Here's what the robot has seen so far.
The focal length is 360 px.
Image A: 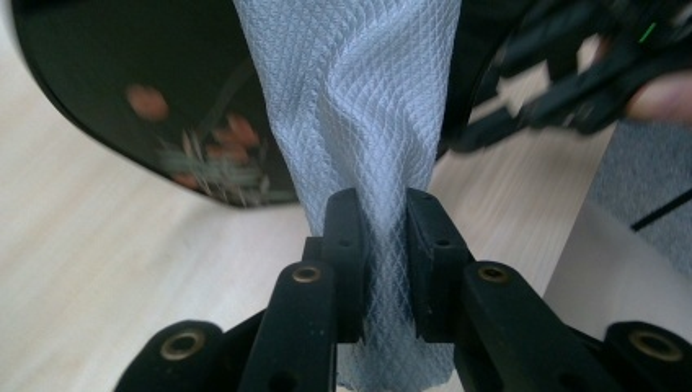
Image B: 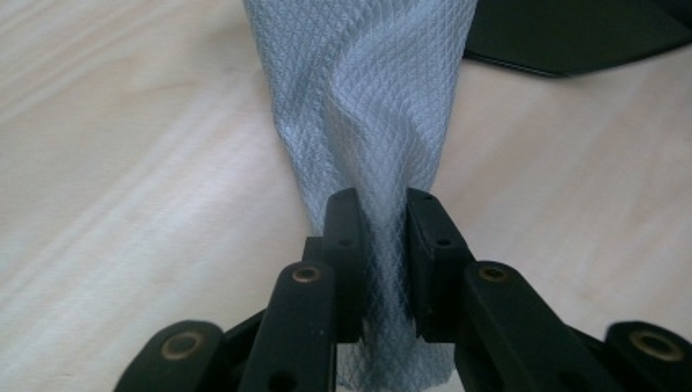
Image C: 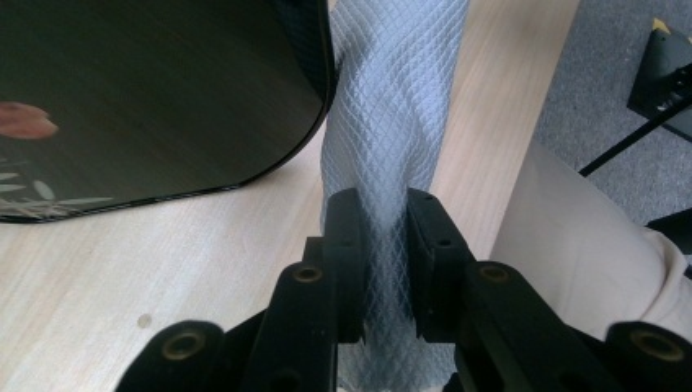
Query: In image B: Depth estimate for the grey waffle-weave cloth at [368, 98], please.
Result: 8.8 centimetres.
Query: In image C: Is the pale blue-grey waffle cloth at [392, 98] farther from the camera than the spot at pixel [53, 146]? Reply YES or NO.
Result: NO.
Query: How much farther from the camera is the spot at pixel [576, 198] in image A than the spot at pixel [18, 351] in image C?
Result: 11.4 centimetres.
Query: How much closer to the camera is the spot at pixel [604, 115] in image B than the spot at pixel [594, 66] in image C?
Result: 87.6 centimetres.
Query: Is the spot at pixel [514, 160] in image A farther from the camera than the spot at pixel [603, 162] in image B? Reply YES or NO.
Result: YES.
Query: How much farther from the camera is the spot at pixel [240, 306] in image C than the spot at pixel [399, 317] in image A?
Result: 9.7 centimetres.
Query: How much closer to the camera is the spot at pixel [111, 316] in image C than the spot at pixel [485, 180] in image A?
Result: 10.6 centimetres.
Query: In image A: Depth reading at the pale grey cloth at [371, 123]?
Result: 8.4 centimetres.
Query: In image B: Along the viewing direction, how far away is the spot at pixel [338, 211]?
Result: 8.2 centimetres.
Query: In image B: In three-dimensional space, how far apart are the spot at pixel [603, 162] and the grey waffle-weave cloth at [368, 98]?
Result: 13.0 centimetres.
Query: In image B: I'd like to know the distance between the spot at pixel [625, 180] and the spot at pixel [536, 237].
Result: 5.4 centimetres.
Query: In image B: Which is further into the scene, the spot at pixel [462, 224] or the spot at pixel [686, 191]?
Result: The spot at pixel [686, 191].
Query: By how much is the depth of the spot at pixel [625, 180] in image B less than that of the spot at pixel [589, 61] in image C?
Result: 87.9 centimetres.
